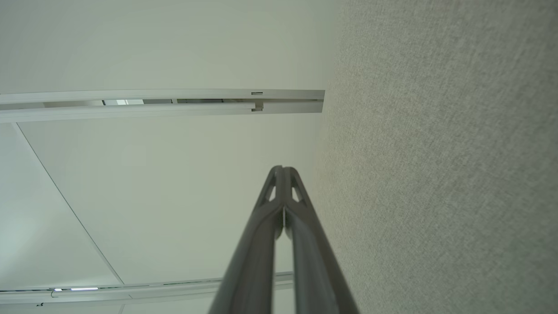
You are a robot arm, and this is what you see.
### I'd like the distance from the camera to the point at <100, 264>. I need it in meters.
Around 0.741 m

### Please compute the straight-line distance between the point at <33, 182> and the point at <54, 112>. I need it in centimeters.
Around 24.1 cm

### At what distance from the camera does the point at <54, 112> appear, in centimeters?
Around 46.4 cm

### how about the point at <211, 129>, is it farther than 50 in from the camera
No

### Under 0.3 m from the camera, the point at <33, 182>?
No

